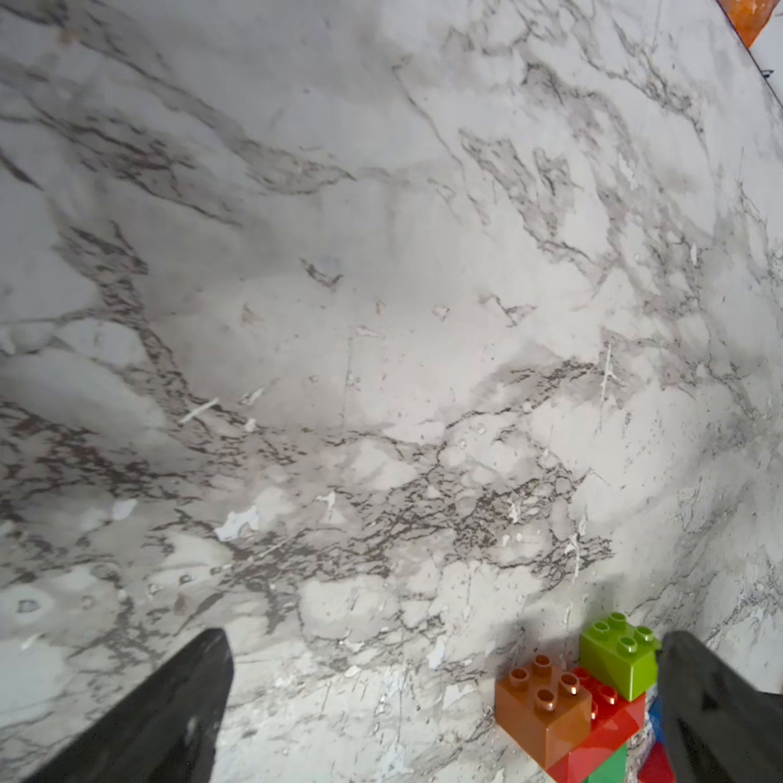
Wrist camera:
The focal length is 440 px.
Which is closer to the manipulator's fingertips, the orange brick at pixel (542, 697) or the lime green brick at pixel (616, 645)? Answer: the orange brick
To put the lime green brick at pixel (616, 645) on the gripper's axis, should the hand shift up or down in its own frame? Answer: down
